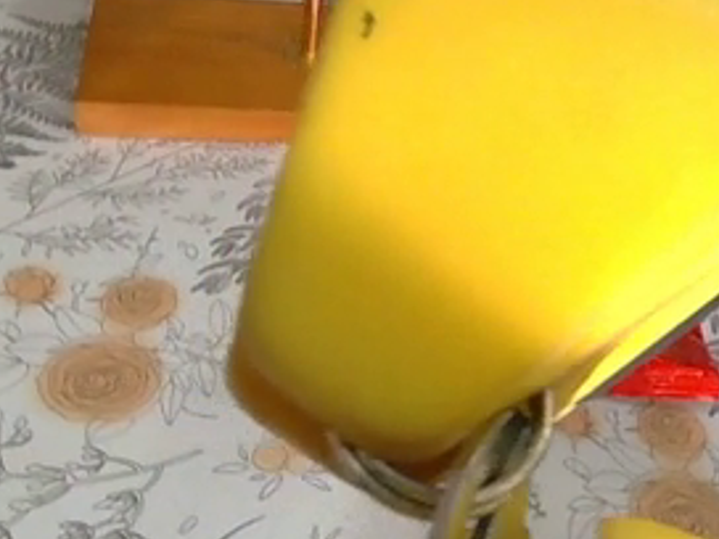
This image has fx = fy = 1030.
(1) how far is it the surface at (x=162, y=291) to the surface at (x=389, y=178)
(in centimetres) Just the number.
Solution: 35.3
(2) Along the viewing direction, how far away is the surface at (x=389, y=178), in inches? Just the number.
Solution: 2.5
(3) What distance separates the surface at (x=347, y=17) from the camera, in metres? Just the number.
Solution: 0.063
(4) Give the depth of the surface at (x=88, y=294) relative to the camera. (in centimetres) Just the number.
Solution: 40.3
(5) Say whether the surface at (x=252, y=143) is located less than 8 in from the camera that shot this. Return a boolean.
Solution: false
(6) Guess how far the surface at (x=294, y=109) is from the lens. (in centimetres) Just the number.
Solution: 48.9
